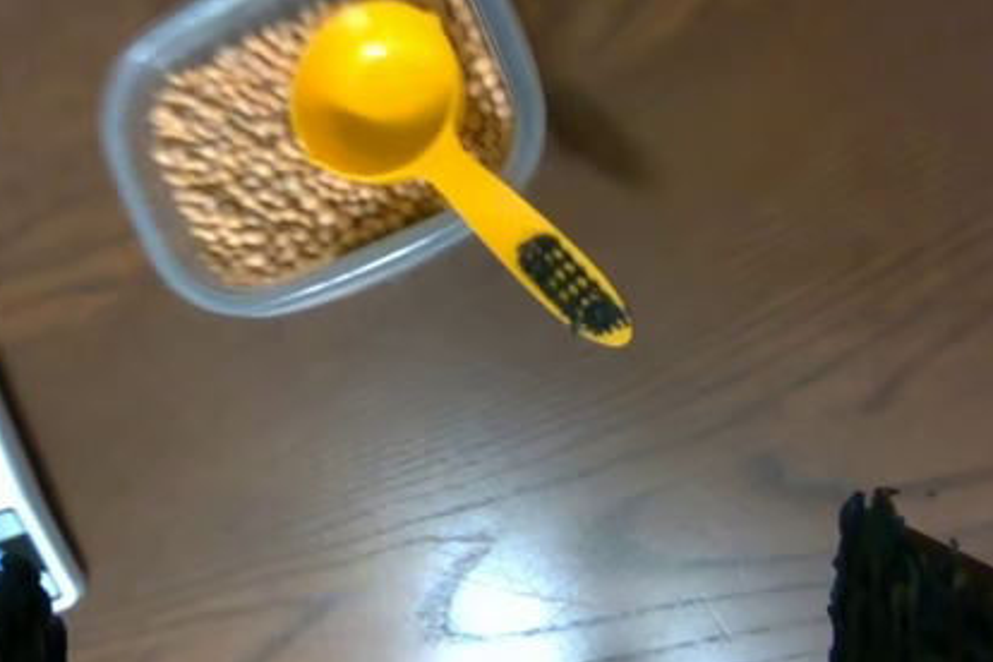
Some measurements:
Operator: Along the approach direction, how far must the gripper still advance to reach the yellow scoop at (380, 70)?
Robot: 23.4 cm
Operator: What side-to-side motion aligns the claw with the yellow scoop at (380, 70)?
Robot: Left: 1.5 cm
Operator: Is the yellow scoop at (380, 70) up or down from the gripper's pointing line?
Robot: Up
